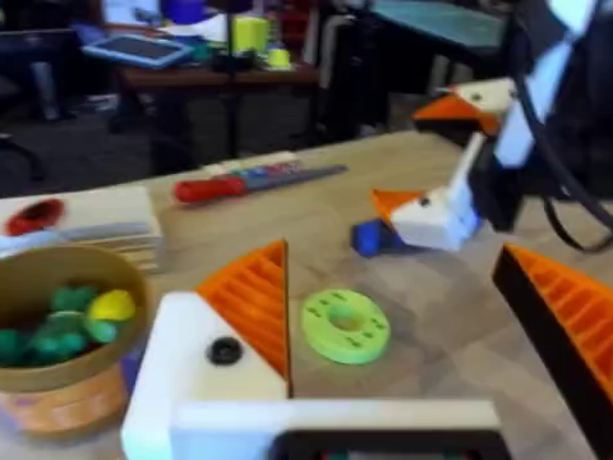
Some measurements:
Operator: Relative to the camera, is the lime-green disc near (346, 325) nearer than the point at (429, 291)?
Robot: yes
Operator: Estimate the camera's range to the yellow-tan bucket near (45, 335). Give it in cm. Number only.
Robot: 31.8
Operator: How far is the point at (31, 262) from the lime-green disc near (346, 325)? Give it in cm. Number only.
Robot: 28.0
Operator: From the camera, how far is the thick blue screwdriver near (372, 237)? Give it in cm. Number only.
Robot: 54.5
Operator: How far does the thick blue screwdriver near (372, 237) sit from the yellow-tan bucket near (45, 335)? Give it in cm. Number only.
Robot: 35.1
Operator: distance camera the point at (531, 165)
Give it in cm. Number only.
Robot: 32.6
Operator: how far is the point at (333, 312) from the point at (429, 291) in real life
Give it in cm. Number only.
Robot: 12.9
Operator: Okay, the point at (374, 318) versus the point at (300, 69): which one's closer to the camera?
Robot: point at (374, 318)
